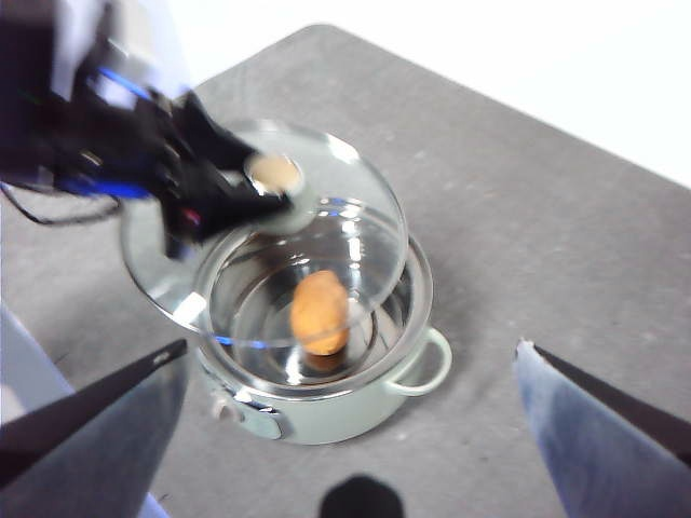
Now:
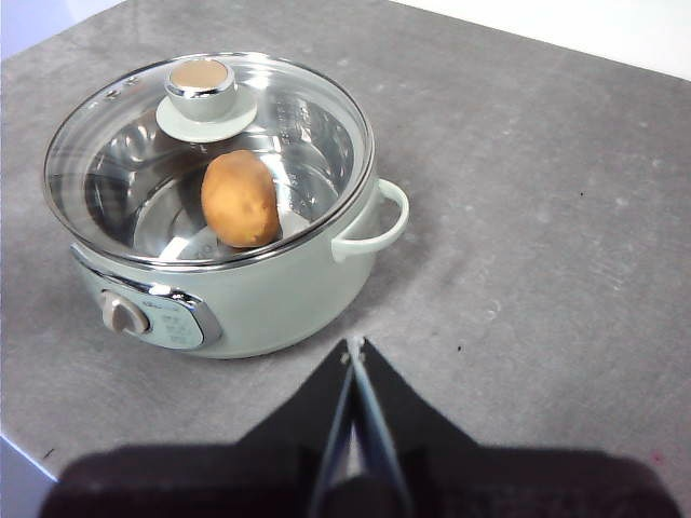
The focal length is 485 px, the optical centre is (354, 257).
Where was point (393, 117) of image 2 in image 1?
[456, 220]
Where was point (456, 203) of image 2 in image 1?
[500, 317]
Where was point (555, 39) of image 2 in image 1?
[620, 149]
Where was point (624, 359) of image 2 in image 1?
hidden
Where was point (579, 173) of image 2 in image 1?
[616, 301]
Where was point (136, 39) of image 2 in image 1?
[243, 112]
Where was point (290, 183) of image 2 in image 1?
[362, 293]
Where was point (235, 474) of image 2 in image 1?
on the gripper
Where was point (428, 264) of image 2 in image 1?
[468, 375]
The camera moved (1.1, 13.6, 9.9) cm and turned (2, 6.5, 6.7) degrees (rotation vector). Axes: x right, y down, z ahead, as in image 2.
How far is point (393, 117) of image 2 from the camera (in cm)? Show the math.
Match in image 1: (456, 220)
Lens distortion: small
With the camera's turn undone = (456, 220) rotated by (-2, -6.5, -6.7) degrees = (396, 229)
Shift in y = 229 - 117 = 112 px
Pixels from centre = 229 - 257 = -28 px
Depth = (focal length · move down - pixels from centre · move ahead) / shift = (485 · 13.6 - (-28) · 9.9) / 112 = (6596 - (-277.2)) / 112 = 6873.2 / 112 = 61.4 cm
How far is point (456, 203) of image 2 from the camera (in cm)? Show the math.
Match in image 1: (500, 317)
Lens distortion: small
With the camera's turn undone = (500, 317) rotated by (-2, -6.5, -6.7) degrees = (449, 318)
Shift in y = 318 - 203 = 115 px
Pixels from centre = 318 - 257 = 61 px
Depth = (focal length · move down - pixels from centre · move ahead) / shift = (485 · 13.6 - 61 · 9.9) / 115 = (6596 - 603.9) / 115 = 5992.1 / 115 = 52.1 cm
